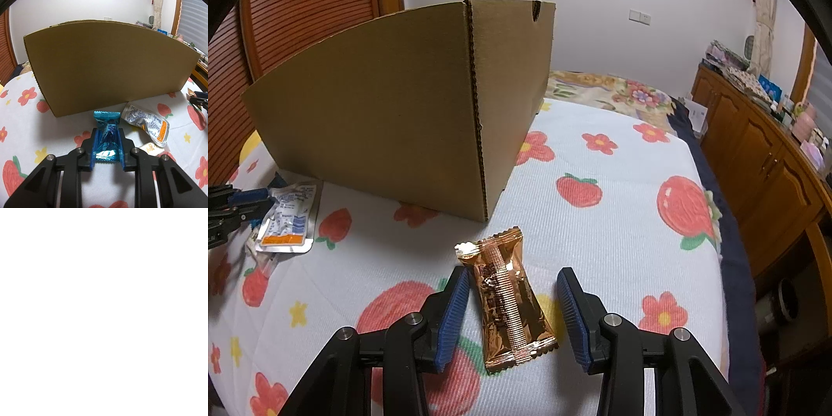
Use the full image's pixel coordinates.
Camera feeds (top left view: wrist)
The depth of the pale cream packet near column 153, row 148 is 10.0 cm.
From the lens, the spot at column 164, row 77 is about 14.3 cm away.
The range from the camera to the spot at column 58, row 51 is 7.0 cm.
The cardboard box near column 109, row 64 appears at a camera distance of 9.8 cm.
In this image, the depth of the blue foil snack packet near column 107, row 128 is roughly 11.4 cm.
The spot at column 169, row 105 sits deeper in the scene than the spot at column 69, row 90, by 6.3 cm.
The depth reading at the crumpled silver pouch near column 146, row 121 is 12.1 cm.
